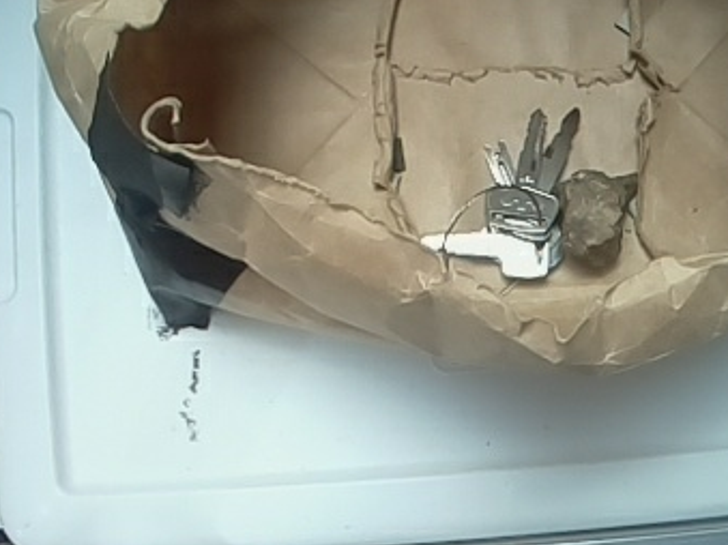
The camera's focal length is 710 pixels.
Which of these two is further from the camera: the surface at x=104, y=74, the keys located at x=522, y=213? the keys located at x=522, y=213
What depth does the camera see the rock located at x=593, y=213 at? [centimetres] 26.1 centimetres
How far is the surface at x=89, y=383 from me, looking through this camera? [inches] 11.3 inches
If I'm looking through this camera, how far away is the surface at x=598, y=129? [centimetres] 29.1 centimetres
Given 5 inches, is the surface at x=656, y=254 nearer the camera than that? no
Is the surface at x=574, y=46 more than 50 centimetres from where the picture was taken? no
